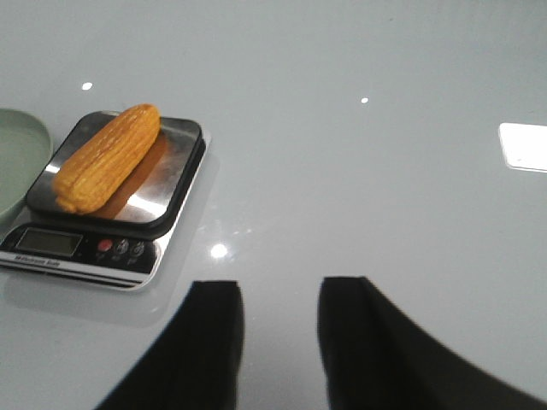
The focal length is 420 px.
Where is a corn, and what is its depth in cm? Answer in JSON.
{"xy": [88, 178], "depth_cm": 34.4}
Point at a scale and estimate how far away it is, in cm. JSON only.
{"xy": [113, 247], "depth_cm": 35.9}
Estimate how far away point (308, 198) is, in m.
0.418
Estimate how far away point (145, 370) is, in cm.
7.8
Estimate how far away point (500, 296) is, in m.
0.346
